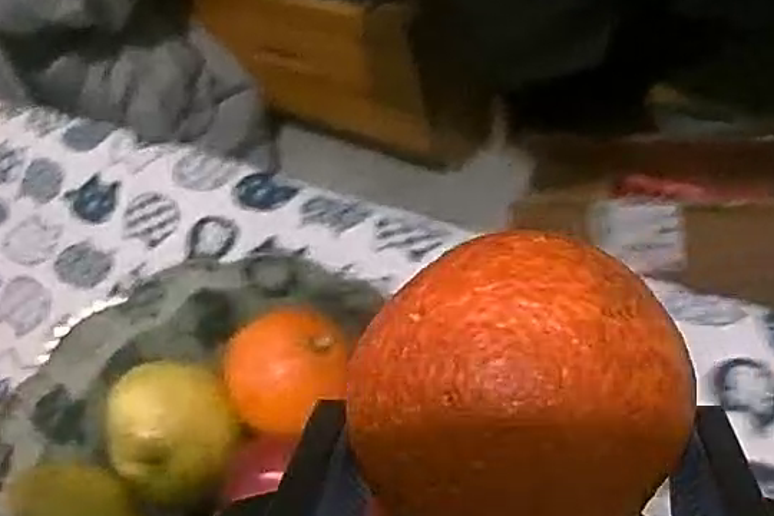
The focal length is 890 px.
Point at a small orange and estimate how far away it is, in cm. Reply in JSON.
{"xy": [285, 359], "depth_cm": 37.0}
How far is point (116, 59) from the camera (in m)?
0.906
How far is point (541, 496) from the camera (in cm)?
9.8
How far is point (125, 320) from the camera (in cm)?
45.5
